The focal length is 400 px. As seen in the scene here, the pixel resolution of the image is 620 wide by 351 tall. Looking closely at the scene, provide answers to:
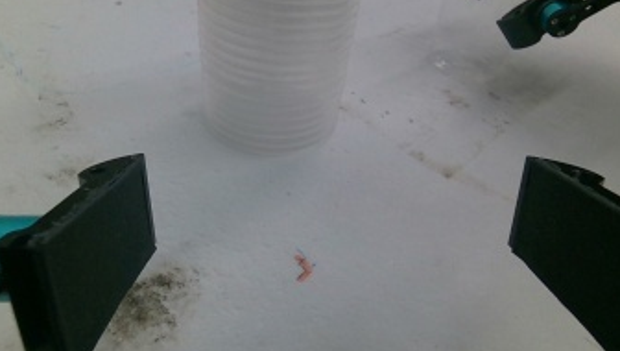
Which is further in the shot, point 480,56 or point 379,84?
point 480,56

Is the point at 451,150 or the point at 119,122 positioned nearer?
the point at 119,122

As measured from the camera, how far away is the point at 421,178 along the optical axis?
0.189 metres

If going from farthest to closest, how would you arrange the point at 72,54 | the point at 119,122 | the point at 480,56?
the point at 480,56 → the point at 72,54 → the point at 119,122

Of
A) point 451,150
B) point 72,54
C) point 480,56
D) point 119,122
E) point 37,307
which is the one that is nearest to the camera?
point 37,307

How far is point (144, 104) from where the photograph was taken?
20.4 centimetres

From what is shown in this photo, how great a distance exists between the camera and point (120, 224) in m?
0.082

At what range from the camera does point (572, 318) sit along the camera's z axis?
144 mm

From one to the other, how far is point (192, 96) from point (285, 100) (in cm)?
7.0

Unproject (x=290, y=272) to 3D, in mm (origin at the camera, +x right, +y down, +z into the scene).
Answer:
(-7, 34, 140)

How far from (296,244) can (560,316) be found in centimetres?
9.6

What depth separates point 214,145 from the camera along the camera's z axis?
18.7 centimetres

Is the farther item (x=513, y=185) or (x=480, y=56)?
(x=480, y=56)

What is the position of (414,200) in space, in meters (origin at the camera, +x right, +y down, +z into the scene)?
(0.045, 0.011, 0.177)

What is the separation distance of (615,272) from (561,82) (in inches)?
10.86

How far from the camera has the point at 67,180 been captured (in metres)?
0.158

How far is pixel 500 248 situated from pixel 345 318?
7.5 centimetres

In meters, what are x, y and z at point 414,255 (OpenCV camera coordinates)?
(0.039, 0.030, 0.154)

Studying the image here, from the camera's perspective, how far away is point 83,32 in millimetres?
253

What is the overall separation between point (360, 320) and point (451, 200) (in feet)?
0.251

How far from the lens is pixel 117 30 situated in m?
0.261

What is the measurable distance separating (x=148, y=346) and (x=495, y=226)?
14.1 cm

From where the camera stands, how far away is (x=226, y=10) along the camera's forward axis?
0.150 meters
